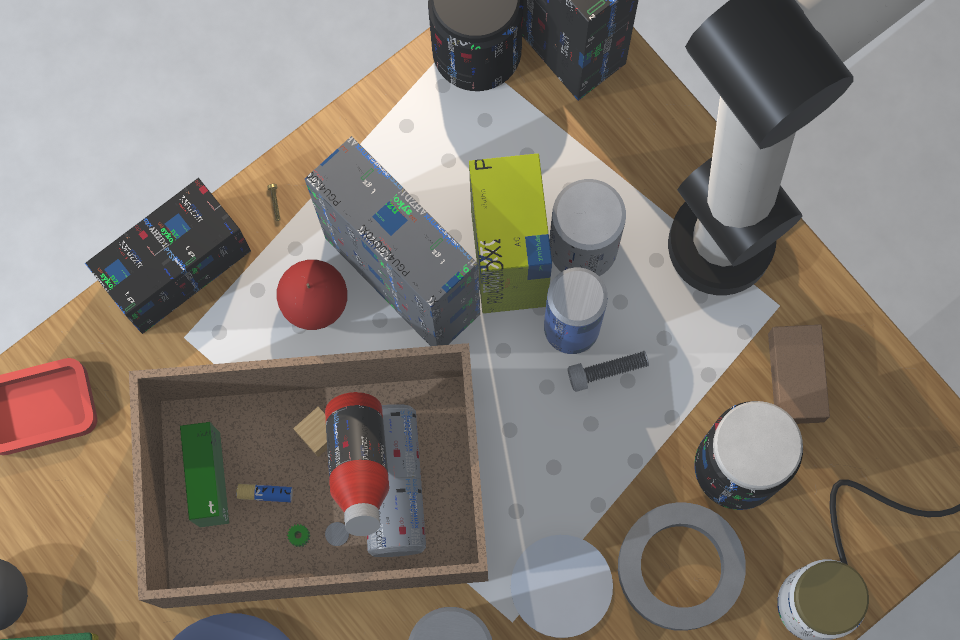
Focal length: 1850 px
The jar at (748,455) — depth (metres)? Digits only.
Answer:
1.58
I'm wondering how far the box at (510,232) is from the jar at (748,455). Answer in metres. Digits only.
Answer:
0.28
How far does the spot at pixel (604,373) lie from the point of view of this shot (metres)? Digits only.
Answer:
1.72
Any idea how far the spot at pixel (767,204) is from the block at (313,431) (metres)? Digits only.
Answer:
0.47
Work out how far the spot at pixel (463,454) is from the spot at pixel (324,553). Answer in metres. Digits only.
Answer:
0.16
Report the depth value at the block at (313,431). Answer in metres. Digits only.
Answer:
1.70
